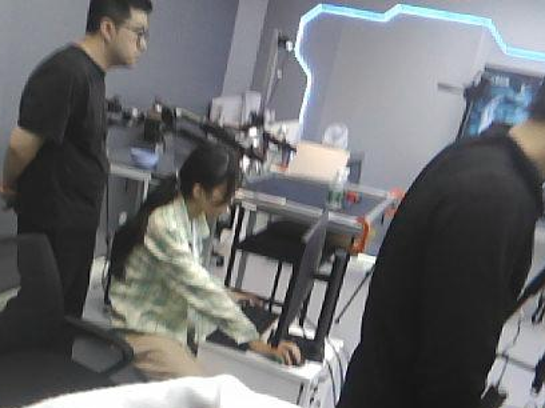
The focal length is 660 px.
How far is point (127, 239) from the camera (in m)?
2.244
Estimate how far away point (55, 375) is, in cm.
202.9
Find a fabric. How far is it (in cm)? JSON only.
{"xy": [168, 290], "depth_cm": 223.3}
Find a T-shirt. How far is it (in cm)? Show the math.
Pixel: (64, 110)
Opposite edges: (61, 227), (66, 46)
Span in pixels = sqrt((66 - 61)^2 + (227 - 46)^2) = 181 px
Real span: about 54.6 cm
Distance = focal length * real span / span in pixels = 660 * 54.6 / 181 = 199.1 cm
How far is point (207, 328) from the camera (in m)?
2.282
